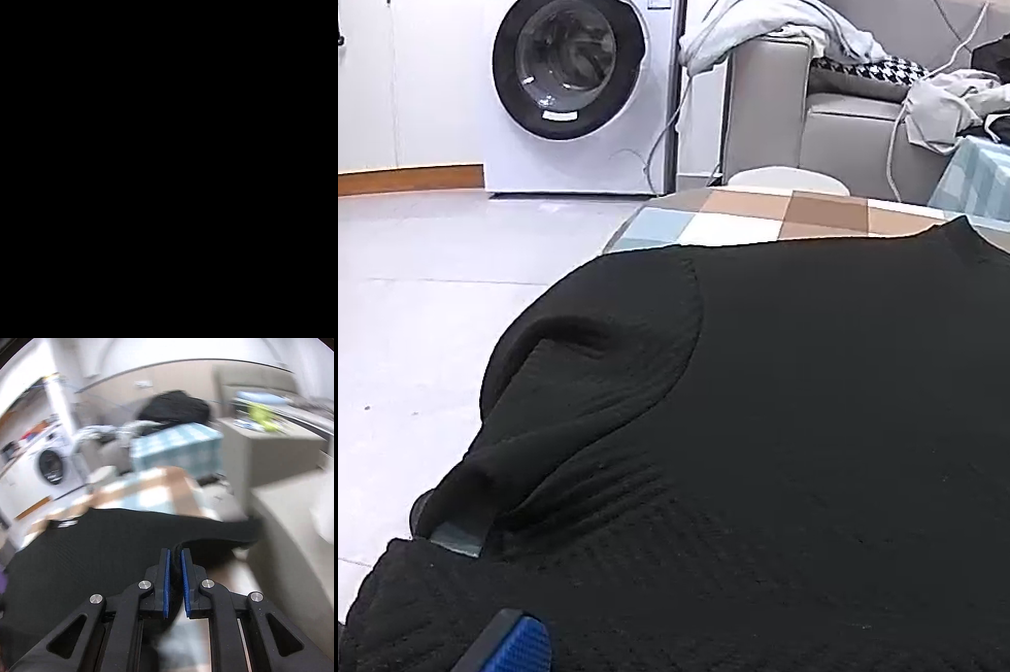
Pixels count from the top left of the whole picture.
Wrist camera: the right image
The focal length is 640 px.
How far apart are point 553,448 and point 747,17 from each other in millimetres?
1769

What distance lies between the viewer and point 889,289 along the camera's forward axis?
410mm

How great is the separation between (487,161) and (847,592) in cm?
231.2

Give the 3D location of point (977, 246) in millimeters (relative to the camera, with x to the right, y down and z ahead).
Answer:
(249, -82, 489)

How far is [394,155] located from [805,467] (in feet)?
9.09

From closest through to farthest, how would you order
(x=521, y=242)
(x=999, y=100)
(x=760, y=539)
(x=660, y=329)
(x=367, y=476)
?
(x=760, y=539), (x=660, y=329), (x=367, y=476), (x=999, y=100), (x=521, y=242)

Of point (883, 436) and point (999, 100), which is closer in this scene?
point (883, 436)

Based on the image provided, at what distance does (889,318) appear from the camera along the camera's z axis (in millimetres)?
373

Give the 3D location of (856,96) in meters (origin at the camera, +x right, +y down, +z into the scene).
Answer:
(0.536, -0.773, 1.861)

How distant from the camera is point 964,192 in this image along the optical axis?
1417 mm

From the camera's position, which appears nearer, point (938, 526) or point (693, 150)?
point (938, 526)

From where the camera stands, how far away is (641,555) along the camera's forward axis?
22.3 centimetres

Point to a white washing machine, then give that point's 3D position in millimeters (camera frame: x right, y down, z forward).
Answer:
(583,75), at (-346, -914, 2098)

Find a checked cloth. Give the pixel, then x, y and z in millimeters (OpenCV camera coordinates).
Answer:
(769, 214), at (85, -114, 583)

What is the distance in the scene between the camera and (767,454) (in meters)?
0.27

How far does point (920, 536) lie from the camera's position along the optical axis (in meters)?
0.23

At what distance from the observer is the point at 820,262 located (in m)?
0.44

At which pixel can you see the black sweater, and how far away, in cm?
(913,528), 22.9 cm

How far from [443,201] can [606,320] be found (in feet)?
7.54

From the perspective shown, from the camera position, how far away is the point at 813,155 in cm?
176.4
